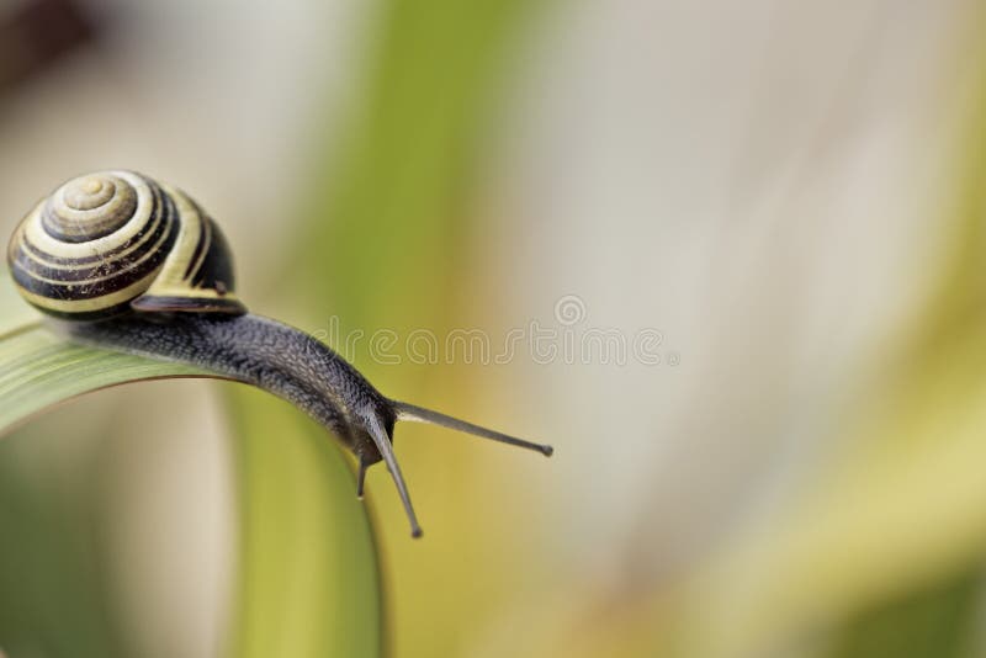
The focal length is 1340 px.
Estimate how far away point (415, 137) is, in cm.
13.8
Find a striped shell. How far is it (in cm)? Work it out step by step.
Position in the image: (121, 250)
Edges: (10, 240), (232, 265)
Apparent size = √((232 − 10)² + (265 − 240)²) = 223 px
True size ≈ 2.0 cm
Distance = focal length × true size ÷ apparent size = 1340 × 2.0 ÷ 223 = 12.0 cm
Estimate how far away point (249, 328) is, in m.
0.125
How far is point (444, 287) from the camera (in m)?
0.146
